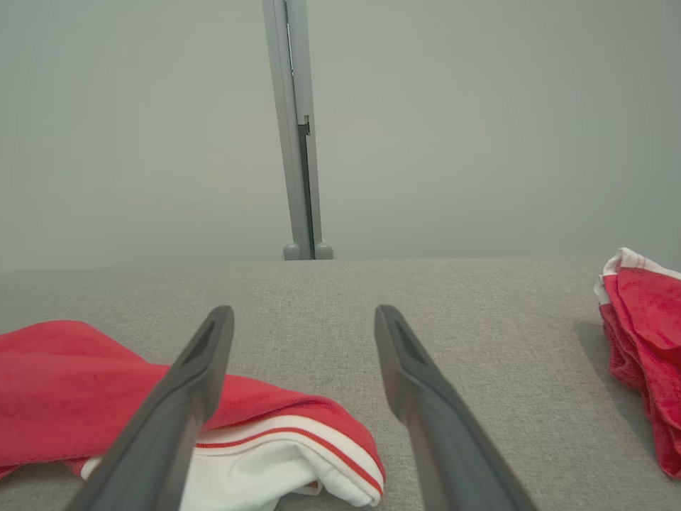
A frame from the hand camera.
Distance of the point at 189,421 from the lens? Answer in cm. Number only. 6.6
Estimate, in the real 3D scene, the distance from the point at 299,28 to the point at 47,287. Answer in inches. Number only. 22.3
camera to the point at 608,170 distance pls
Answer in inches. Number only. 27.5
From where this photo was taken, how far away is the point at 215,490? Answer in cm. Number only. 17.3
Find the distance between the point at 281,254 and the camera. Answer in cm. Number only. 81.7
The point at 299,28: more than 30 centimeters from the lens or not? Yes
